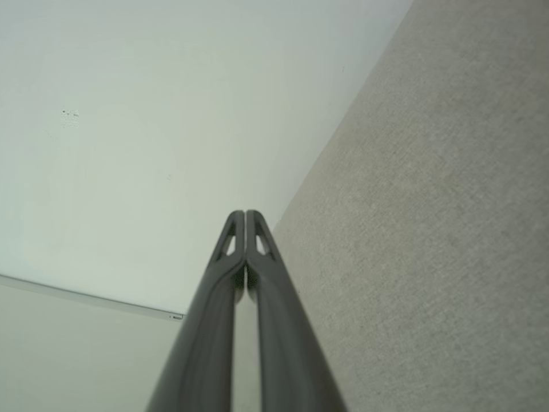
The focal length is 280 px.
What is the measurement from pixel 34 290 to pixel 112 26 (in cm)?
91.3

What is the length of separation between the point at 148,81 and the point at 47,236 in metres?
0.635

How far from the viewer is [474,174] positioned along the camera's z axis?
7.58 inches

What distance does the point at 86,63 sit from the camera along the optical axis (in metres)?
0.528

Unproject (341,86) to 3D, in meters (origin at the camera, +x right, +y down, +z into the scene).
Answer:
(0.134, -0.244, 0.583)

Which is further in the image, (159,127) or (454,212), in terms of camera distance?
(159,127)

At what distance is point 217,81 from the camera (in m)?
0.563

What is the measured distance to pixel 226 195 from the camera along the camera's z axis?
28.93 inches

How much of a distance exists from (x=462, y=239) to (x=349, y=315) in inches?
4.64

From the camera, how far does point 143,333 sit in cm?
93.9

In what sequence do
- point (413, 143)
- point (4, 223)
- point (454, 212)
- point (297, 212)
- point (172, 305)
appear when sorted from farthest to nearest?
point (172, 305) > point (4, 223) > point (297, 212) > point (413, 143) > point (454, 212)

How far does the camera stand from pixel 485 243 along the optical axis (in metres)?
0.175

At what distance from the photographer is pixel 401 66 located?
30.7cm

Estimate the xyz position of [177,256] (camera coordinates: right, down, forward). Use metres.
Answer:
(-0.314, 0.164, 0.876)

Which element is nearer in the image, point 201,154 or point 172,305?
point 201,154

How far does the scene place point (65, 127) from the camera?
1.983 ft

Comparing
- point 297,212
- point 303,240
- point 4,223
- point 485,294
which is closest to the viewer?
point 485,294

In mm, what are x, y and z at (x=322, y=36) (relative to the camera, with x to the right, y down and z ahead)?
(90, -316, 527)

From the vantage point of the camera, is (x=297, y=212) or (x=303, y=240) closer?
(x=303, y=240)

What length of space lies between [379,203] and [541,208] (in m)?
0.121

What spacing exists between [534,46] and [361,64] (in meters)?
0.420

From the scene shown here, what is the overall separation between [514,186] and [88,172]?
2.653 feet

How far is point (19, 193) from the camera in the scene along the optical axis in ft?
2.314
